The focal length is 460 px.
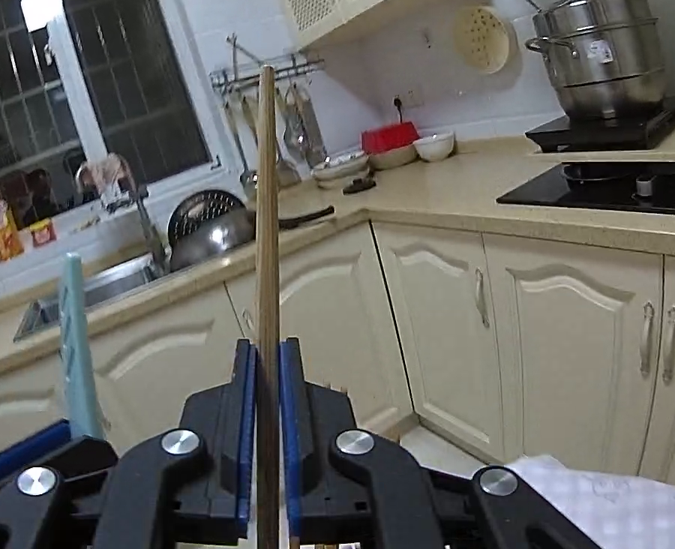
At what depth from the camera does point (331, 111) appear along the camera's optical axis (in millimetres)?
1801

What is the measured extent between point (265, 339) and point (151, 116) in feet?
5.489

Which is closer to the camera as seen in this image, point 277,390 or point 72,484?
point 72,484

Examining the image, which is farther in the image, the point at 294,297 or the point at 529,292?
the point at 294,297

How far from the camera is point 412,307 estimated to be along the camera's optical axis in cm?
126.1

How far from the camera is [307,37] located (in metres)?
1.573

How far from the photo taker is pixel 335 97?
180.3cm

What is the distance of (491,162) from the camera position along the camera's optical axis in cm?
130.8

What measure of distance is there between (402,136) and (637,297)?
1.222 metres

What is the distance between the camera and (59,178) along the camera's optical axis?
4.636ft

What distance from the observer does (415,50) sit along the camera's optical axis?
1584 millimetres

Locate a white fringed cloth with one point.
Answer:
(662, 531)

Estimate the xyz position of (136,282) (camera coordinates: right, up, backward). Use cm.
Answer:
(-56.4, -2.8, -122.5)

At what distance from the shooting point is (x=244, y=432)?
0.084 meters

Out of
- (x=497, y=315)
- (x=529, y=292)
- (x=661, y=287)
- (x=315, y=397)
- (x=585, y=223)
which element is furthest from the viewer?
(x=497, y=315)

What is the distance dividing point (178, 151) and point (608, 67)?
1.447 meters

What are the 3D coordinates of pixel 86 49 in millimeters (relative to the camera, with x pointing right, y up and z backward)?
(-897, 821, -1362)

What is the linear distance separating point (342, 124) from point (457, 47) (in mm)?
614
